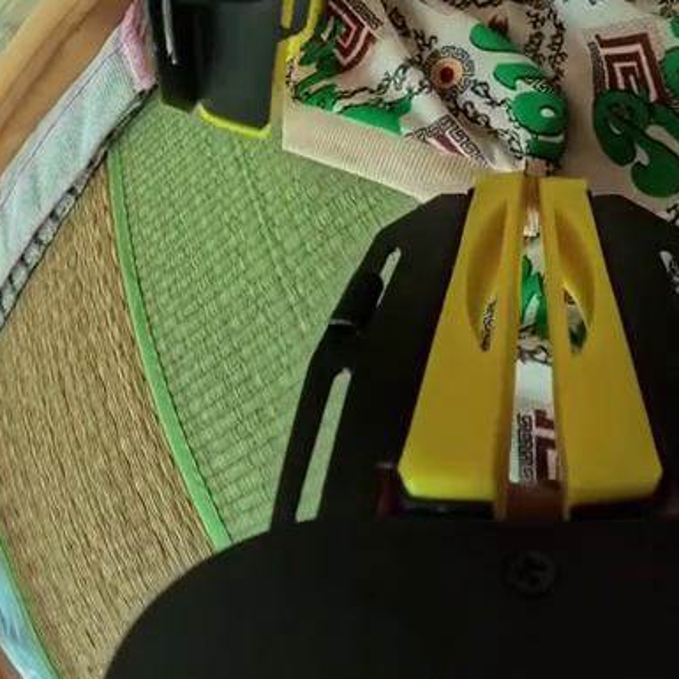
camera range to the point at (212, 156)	33.6 cm
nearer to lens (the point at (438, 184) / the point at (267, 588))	the point at (267, 588)
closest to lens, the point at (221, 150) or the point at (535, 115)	the point at (535, 115)
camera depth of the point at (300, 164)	29.4 cm
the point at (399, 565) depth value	5.9 cm
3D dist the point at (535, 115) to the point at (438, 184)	6.0 cm
